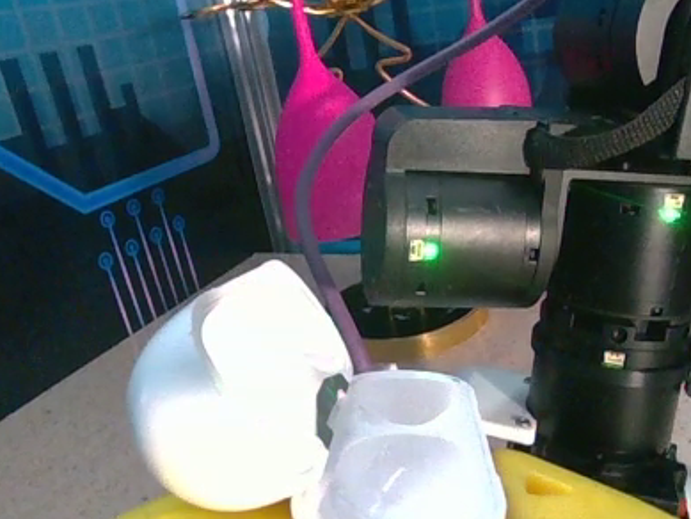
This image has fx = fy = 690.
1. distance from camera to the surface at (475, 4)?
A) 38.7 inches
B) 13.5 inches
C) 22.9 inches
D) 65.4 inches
C
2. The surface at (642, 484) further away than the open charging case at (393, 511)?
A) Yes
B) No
A
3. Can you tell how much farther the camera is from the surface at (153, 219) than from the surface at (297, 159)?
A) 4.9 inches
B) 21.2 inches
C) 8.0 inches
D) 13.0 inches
D
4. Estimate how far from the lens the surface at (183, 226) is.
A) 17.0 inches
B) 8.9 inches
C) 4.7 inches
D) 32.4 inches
D
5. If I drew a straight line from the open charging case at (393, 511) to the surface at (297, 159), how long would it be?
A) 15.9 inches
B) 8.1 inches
A
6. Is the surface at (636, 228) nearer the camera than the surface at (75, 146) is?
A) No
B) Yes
B
